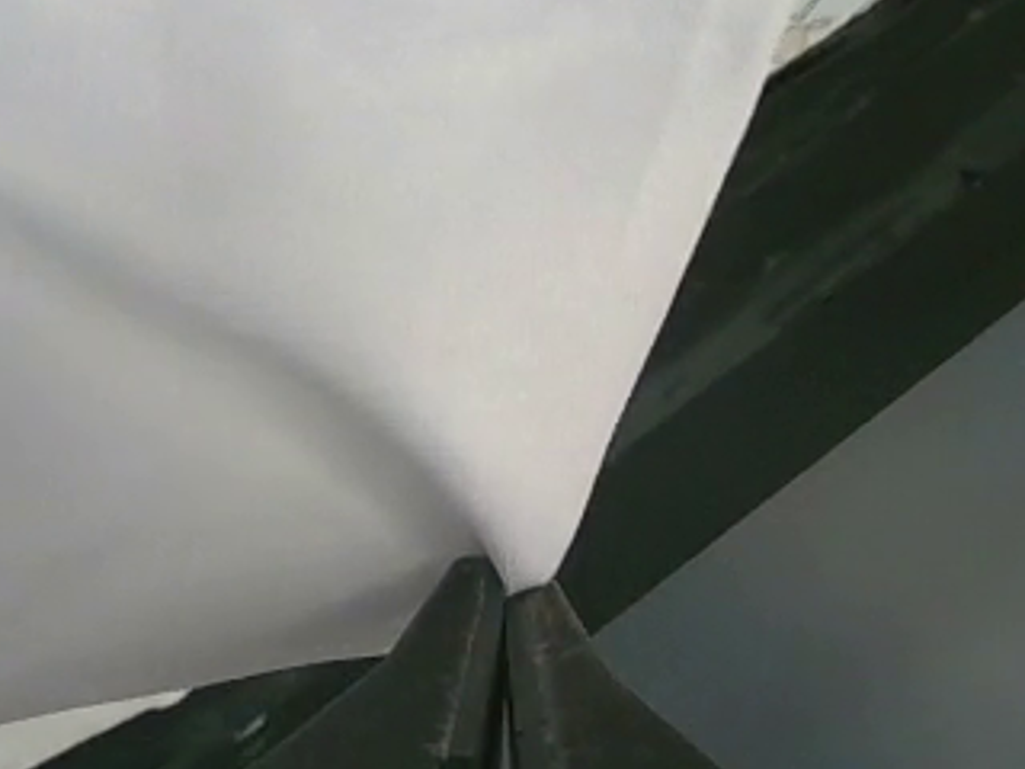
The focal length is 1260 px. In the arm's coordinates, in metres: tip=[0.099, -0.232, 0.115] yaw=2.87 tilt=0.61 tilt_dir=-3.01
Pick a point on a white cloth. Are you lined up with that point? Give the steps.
White cloth: at (213, 222)
Going straight down, the gripper lands at: (460, 540)
Offset right in the picture ≈ -0.009 m
Offset up in the picture ≈ 0.025 m
Picture right, in the arm's axes = (cos(yaw), sin(yaw)) = (cos(2.87), sin(2.87)) = (-0.963, 0.268)
Picture up, in the arm's axes = (-sin(yaw), cos(yaw)) = (-0.268, -0.963)
Move = offset right × picture right + offset up × picture up = -0.009 × (-0.963, 0.268) + 0.025 × (-0.268, -0.963) = (0.002, -0.026) m
Target = tip + move = (0.099, -0.232) + (0.002, -0.026) = (0.101, -0.258) m
Distance to move = √(0.002² + (-0.026)²) = 0.026 m
Lined up (within 0.02 m)? 0.026 ≥ 0.02, so no
